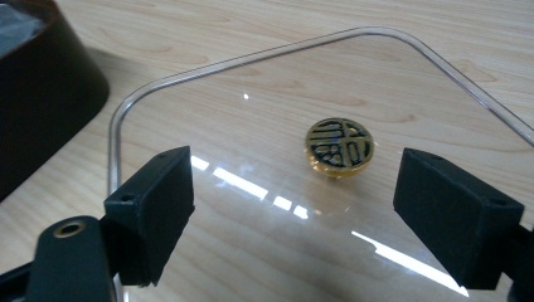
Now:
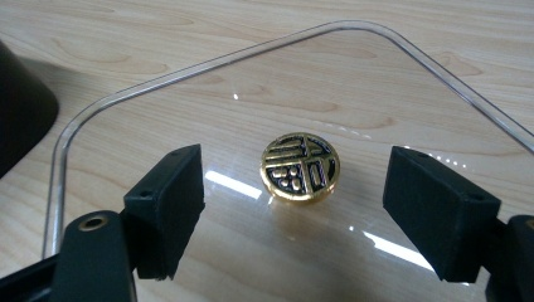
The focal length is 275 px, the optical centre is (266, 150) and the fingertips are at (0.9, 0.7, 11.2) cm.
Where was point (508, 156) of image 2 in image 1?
[517, 152]
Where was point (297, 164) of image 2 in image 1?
[337, 142]
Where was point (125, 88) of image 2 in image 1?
[169, 75]
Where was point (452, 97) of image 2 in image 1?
[469, 100]
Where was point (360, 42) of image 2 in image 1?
[385, 46]
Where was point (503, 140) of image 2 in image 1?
[513, 139]
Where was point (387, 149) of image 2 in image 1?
[408, 141]
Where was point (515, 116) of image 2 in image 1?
[526, 119]
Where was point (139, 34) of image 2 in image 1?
[179, 28]
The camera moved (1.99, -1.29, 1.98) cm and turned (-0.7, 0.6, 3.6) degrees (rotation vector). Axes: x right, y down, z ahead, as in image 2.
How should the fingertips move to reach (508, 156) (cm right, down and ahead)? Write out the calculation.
In image 1: (517, 152)
Lens distortion: small
Without the rotation = (517, 152) rotated by (0.7, -0.6, -3.6) degrees = (511, 133)
Shift in y = 133 - 156 = -23 px
Pixels from centre = 133 - 150 = -17 px
Depth = (focal length · move down - pixels from centre · move ahead) / shift = (275 · (-1.29) - (-17) · 1.98) / (-23) = (-354.75 - (-33.66)) / (-23) = -321.09 / (-23) = 14.0 cm
Right of the camera ≈ 12.5 cm
Down from the camera ≈ 0.3 cm
From the fingertips = (right, down, depth) - fingertips = (12.5, 0.3, 14.0) - (0.9, 0.7, 11.2) = (11.6, -0.4, 2.8) cm
Would closing now pinch that exact spot? no
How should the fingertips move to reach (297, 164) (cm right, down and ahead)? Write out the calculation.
In image 1: (337, 142)
Lens distortion: small
Without the rotation = (337, 142) rotated by (0.7, -0.6, -3.6) degrees = (333, 134)
Shift in x = 333 - 297 = 36 px
Pixels from centre = 333 - 266 = 67 px
Depth = (focal length · move right - pixels from centre · move ahead) / shift = (275 · 1.99 - 67 · 1.98) / 36 = (547.25 - 132.66) / 36 = 414.59 / 36 = 11.5 cm
Right of the camera = (x - centre x) · depth / focal length = (297 - 266) · 11.5 / 275 = 1.3 cm
Down from the camera = (y - centre y) · depth / focal length = (164 - 150) · 11.5 / 275 = 0.6 cm
From the fingertips = (right, down, depth) - fingertips = (1.3, 0.6, 11.5) - (0.9, 0.7, 11.2) = (0.4, -0.1, 0.3) cm
Would closing now pinch that exact spot? yes
